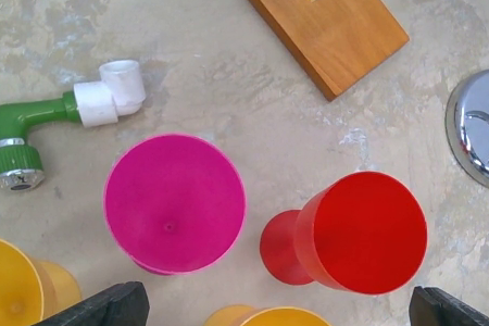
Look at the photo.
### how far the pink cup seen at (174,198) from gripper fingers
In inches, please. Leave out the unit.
9.2

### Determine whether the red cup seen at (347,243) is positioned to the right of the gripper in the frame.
Yes

